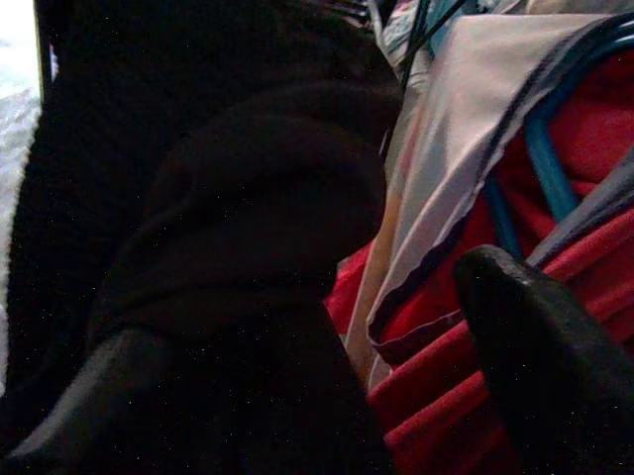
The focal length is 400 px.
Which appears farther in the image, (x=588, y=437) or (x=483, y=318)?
(x=483, y=318)

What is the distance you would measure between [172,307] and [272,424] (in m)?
0.029

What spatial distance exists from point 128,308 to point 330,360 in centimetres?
3.9

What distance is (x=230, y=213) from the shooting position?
0.073 m

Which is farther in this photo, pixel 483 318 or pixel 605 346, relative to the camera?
pixel 483 318

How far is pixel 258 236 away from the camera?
0.072m

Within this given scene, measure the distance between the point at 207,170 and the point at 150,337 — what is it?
29 mm

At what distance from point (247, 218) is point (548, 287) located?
0.055 meters

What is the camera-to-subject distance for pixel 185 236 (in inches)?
2.81

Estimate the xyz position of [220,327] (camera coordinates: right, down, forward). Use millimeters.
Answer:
(-17, 16, 70)

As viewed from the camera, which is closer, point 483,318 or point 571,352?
point 571,352

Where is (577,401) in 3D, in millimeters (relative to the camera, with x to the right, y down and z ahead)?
(37, 24, 58)

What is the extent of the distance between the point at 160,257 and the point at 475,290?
6.6cm

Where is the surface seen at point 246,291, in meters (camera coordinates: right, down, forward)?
(-0.013, 0.010, 0.071)

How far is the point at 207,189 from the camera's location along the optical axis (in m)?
0.071

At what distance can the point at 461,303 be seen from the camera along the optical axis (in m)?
0.096

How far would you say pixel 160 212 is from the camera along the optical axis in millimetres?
73

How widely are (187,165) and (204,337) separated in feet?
0.099

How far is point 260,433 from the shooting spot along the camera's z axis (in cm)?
7.3

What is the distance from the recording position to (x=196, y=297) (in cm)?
6.7

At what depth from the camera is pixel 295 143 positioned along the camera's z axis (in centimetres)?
7.4
